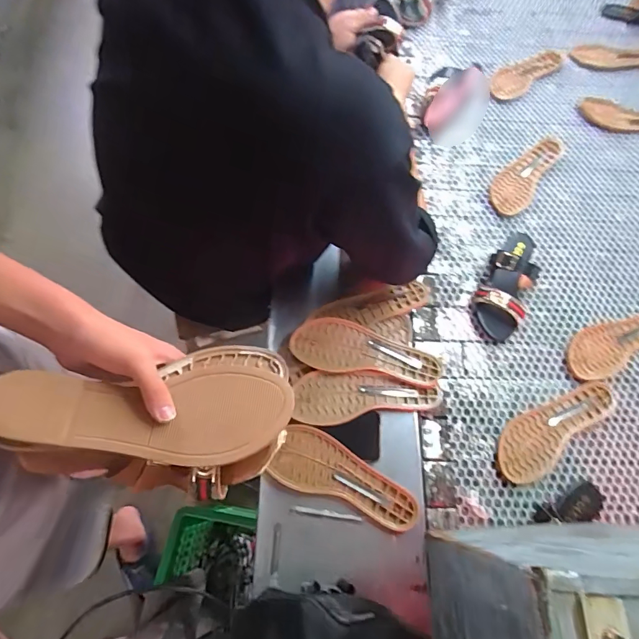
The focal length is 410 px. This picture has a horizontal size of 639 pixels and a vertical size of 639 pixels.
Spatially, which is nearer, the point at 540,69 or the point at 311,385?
the point at 311,385

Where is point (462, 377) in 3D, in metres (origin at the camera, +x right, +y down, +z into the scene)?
(0.244, 0.098, 0.701)

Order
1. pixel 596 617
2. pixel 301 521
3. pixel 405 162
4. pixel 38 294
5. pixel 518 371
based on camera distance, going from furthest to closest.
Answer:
pixel 518 371 → pixel 301 521 → pixel 405 162 → pixel 38 294 → pixel 596 617

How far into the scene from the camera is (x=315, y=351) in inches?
25.72

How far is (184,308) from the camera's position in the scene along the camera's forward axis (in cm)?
86.4

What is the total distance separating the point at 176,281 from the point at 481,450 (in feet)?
2.058

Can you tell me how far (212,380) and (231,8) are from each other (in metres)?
0.354

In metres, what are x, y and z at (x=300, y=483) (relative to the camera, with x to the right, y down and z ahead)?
(-0.027, 0.236, 0.593)

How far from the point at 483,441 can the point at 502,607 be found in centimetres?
39.1

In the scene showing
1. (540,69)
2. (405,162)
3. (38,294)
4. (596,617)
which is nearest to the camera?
(596,617)

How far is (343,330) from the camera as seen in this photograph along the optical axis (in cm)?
66.1

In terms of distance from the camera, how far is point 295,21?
0.390 metres

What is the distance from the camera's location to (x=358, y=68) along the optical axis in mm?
413

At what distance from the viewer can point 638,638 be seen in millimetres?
236

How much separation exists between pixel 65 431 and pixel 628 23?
1.489m

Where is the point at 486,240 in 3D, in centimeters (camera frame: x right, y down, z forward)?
(32.7, -15.4, 80.2)

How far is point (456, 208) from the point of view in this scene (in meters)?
0.826

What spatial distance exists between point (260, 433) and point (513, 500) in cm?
45.3

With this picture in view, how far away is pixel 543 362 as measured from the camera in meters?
0.715

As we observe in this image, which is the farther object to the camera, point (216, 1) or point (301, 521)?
point (301, 521)

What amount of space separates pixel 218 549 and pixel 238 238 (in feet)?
3.044

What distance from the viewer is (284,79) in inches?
15.99

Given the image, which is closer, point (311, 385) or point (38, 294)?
point (38, 294)
